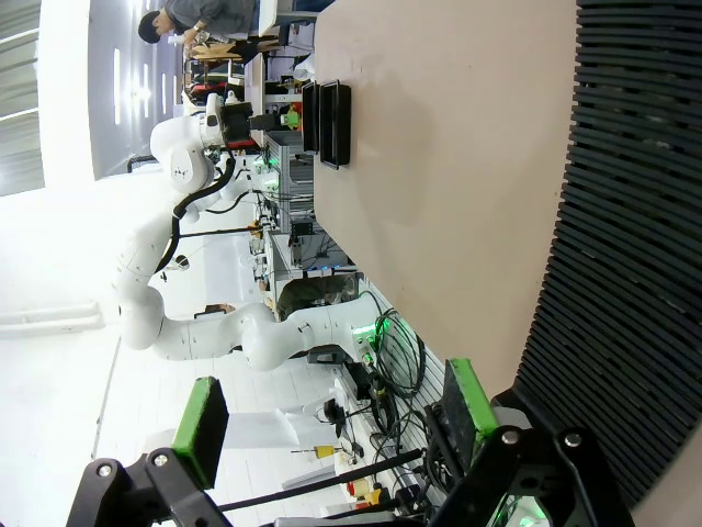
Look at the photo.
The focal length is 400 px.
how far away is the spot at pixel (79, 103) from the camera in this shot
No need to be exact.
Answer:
295 cm
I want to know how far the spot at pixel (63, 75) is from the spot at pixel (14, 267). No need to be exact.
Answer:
201 cm
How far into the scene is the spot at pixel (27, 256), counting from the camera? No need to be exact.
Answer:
313 cm
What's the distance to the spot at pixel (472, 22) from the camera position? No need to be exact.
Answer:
37 cm
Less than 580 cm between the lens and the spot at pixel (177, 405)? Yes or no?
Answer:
yes
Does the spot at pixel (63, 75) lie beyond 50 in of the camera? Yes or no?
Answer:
yes
